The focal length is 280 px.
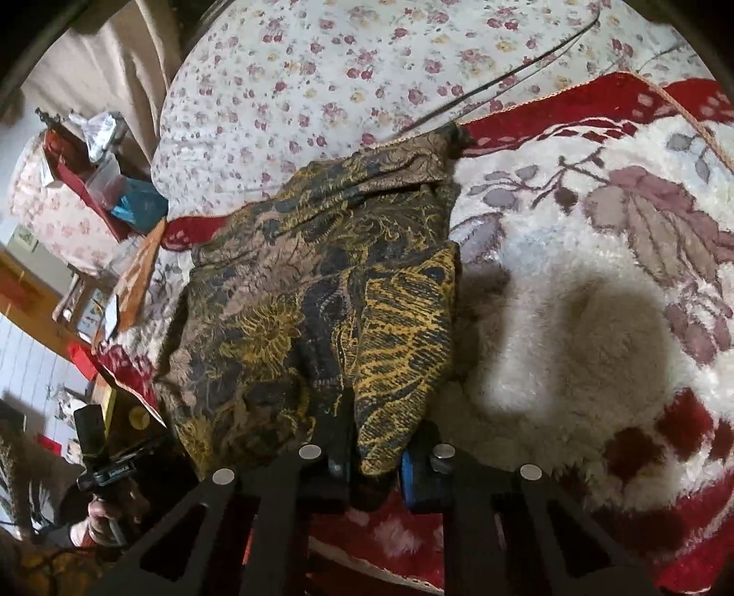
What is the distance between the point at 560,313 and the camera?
0.122 metres

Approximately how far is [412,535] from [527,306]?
0.469ft

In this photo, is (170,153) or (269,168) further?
(170,153)

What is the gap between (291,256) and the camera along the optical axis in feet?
0.882

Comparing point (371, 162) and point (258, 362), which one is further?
point (371, 162)

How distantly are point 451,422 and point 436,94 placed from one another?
0.441m

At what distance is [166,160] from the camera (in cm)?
66.5

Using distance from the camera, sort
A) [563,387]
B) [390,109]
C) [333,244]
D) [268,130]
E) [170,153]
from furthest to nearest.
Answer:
[170,153] → [268,130] → [390,109] → [333,244] → [563,387]

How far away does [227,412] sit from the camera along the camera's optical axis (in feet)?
0.724

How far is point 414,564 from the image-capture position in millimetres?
113

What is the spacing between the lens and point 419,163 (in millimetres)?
237

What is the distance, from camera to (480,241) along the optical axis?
0.589 feet

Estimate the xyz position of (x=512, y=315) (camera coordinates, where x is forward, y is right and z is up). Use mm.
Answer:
(143, 80, 4)

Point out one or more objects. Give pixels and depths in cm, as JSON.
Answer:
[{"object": "blanket", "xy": [574, 330], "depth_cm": 11.2}, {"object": "garment", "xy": [321, 298], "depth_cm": 20.6}]

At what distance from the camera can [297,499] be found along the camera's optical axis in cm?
6.0

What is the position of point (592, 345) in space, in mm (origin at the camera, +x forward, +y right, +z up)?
(101, 104, -10)

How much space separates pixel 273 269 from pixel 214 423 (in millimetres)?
165

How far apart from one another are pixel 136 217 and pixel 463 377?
1.374m
